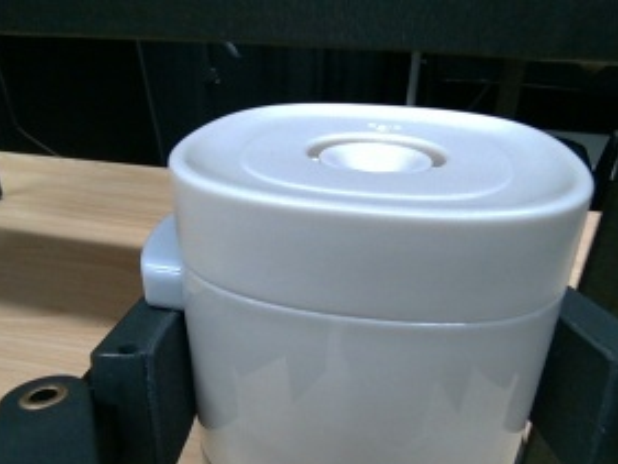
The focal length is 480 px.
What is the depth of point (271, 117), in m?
0.088
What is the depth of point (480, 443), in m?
0.072
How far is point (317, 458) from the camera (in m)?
0.071
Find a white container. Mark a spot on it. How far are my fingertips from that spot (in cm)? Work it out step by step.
Where the fingertips would meet: at (351, 291), depth ≈ 11.2 cm
White container: at (377, 319), depth ≈ 6.0 cm
Forward = object depth - fingertip depth = 6.0 - 11.2 = -5.2 cm
Right of the fingertips ≈ -0.1 cm
Down from the fingertips ≈ 0.1 cm
Total distance = √(forward² + right² + down²) = √((-5.2)² + (-0.1)² + 0.1²) = 5.2 cm
